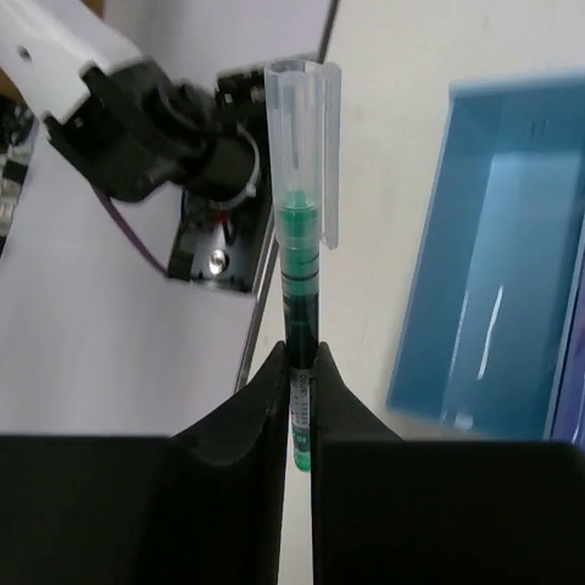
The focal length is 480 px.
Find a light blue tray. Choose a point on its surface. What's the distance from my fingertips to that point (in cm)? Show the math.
Where the fingertips would meet: pixel (304, 353), depth ≈ 14.9 cm
Light blue tray: pixel (490, 305), depth ≈ 28.1 cm
Ahead = object depth - fingertip depth = 28.1 - 14.9 = 13.2 cm
Right of the fingertips ≈ 10.4 cm
Down from the fingertips ≈ -1.3 cm
Straight-line distance = sqrt(ahead^2 + right^2 + down^2) = sqrt(13.2^2 + 10.4^2 + (-1.3)^2) = 16.9 cm
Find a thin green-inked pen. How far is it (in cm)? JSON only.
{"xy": [301, 88], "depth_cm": 9.9}
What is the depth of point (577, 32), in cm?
28.5
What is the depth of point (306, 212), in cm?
11.2
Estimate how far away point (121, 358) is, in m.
0.47
